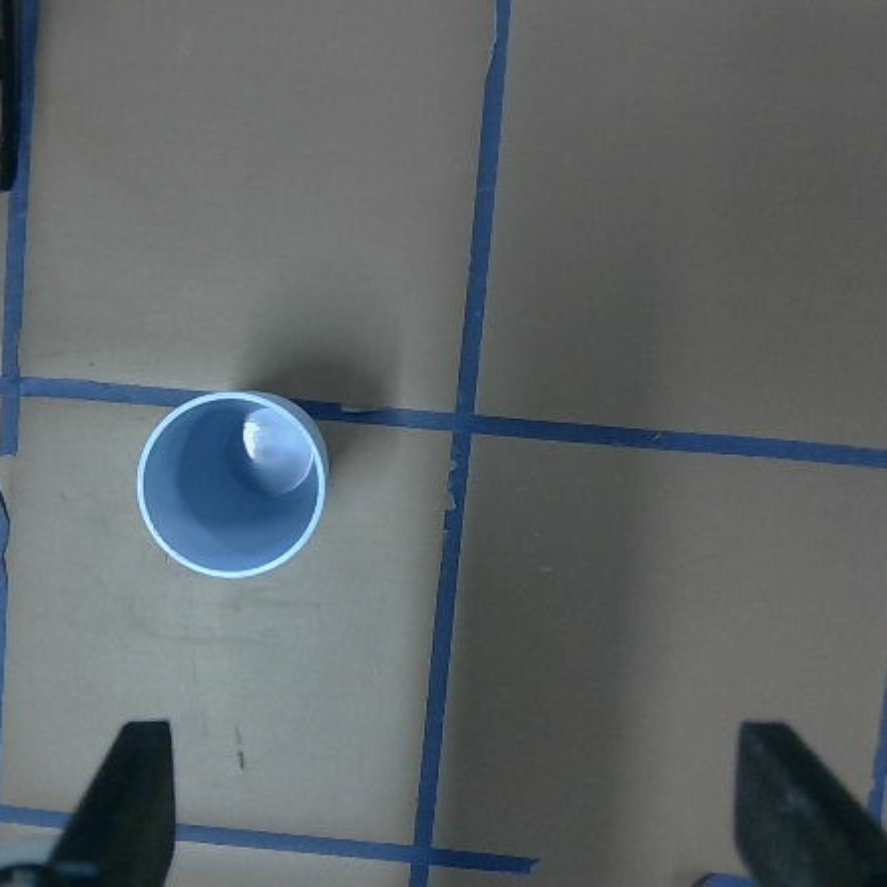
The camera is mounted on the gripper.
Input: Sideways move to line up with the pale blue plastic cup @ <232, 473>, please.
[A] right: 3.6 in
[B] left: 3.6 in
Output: B
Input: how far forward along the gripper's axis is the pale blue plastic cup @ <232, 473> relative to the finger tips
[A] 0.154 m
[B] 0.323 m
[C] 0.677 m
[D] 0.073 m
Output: B
